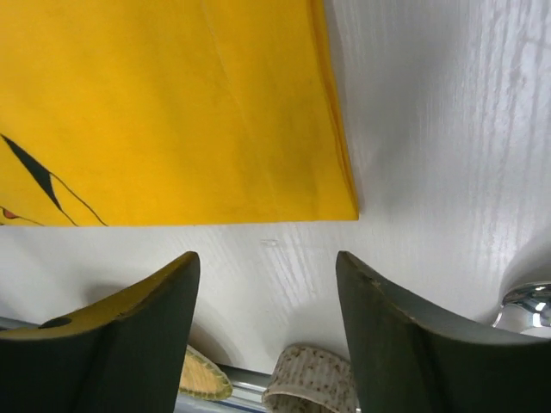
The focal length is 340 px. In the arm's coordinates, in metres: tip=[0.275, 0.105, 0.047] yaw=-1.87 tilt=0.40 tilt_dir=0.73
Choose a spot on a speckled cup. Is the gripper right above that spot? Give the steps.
Speckled cup: at (312, 382)
Spot straight below the gripper: (289, 210)
Gap right in the image ~ 0.029 m
Gap up in the image ~ -0.129 m
Image right, in the arm's axes = (cos(yaw), sin(yaw)) = (cos(-1.87), sin(-1.87)) = (-0.295, -0.956)
Image up, in the arm's axes = (-sin(yaw), cos(yaw)) = (0.956, -0.295)
Move = gap right * image right + gap up * image up = 0.029 * (-0.295, -0.956) + (-0.129) * (0.956, -0.295) = (-0.132, 0.010) m
Target = tip + move = (0.275, 0.105) + (-0.132, 0.010) = (0.143, 0.115) m
Length of the move = sqrt((-0.132)**2 + 0.010**2) = 0.132 m
Lined up (within 0.02 m)? 0.132 >= 0.02, so no
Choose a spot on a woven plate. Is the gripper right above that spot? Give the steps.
Woven plate: at (203, 380)
Spot straight below the gripper: (289, 210)
Gap right in the image ~ -0.086 m
Gap up in the image ~ -0.258 m
Image right, in the arm's axes = (cos(yaw), sin(yaw)) = (cos(-1.87), sin(-1.87)) = (-0.295, -0.956)
Image up, in the arm's axes = (-sin(yaw), cos(yaw)) = (0.956, -0.295)
Move = gap right * image right + gap up * image up = -0.086 * (-0.295, -0.956) + (-0.258) * (0.956, -0.295) = (-0.221, 0.158) m
Target = tip + move = (0.275, 0.105) + (-0.221, 0.158) = (0.054, 0.263) m
Length of the move = sqrt((-0.221)**2 + 0.158**2) = 0.272 m
Lined up (within 0.02 m)? 0.272 >= 0.02, so no
